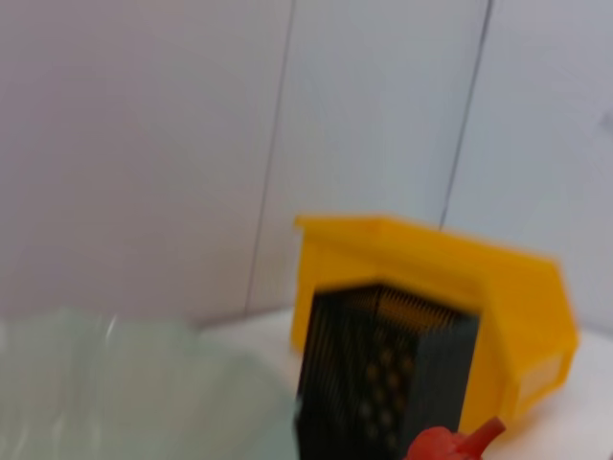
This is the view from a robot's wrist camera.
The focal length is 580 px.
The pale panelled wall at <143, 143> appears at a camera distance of 47.2 cm.
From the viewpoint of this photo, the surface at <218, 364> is 36.5 cm away.
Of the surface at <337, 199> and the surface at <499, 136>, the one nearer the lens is the surface at <337, 199>.
